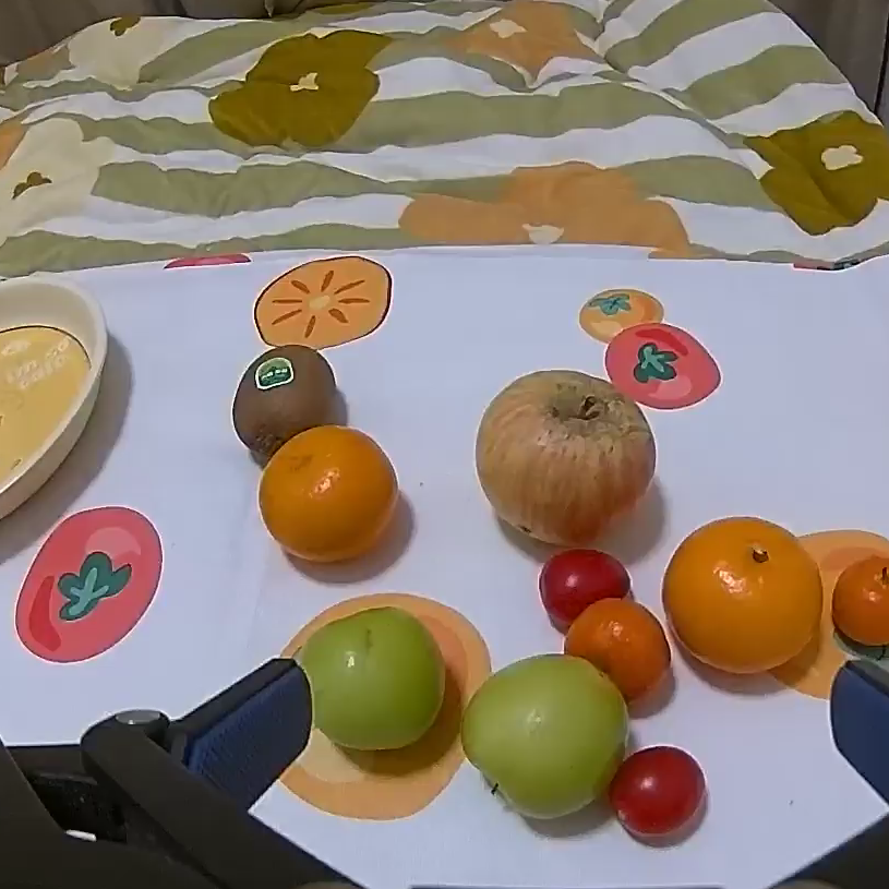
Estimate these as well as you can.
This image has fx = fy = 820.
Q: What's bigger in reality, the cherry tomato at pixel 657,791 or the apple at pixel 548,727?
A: The apple
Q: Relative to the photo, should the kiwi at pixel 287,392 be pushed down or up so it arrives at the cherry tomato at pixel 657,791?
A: Down
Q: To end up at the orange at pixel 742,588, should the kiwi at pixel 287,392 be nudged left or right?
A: Right
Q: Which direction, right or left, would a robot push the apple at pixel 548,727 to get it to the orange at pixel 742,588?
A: Right
